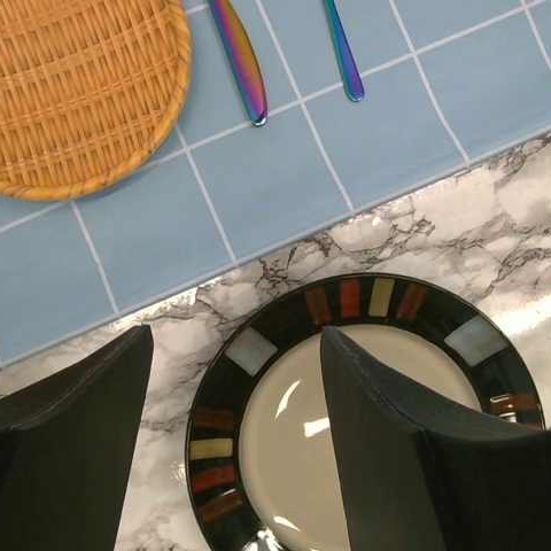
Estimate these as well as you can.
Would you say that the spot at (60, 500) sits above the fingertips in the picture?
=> No.
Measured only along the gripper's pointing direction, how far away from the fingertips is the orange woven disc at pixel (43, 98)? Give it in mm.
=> Something like 189 mm.
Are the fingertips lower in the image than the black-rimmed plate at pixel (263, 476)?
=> No.
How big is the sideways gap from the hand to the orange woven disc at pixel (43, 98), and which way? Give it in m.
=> From here, 0.13 m to the left.
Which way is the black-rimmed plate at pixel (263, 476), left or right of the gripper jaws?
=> Confirmed: right.
